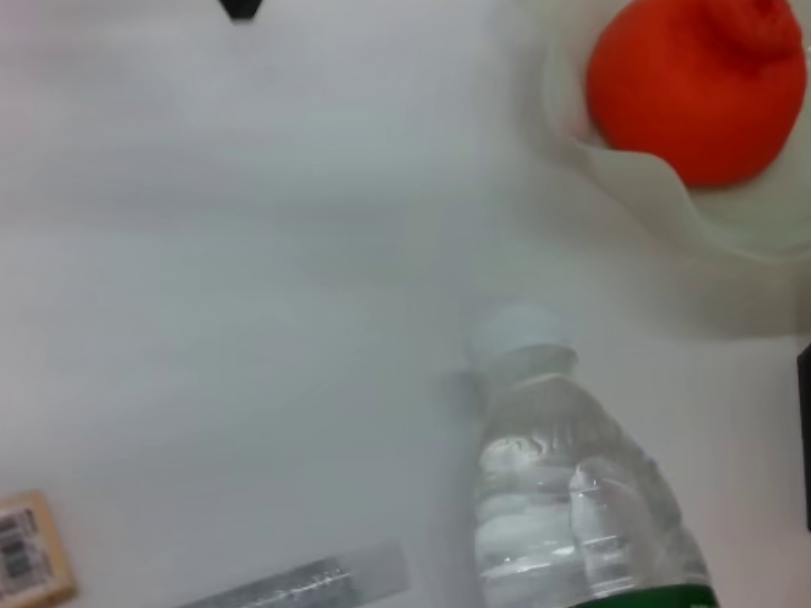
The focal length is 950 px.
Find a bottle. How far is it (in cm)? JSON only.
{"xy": [579, 533], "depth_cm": 24.6}
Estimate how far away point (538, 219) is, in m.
0.377
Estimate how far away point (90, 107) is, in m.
0.377
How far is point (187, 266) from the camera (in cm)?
34.0
